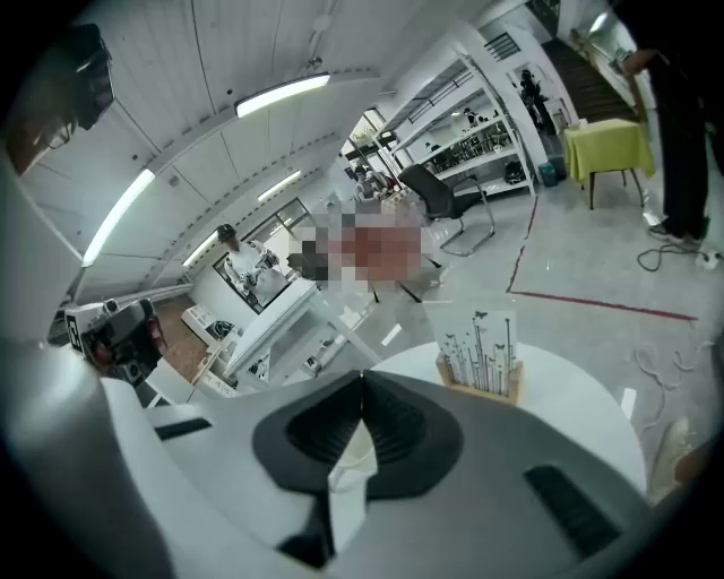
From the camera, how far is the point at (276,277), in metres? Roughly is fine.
1.5 metres
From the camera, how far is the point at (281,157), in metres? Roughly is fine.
2.7 metres
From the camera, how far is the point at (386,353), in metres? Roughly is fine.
1.2 metres
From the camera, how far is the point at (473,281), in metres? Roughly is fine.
1.2 metres
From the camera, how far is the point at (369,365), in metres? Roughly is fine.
1.2 metres
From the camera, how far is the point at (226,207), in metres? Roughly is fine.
2.5 metres
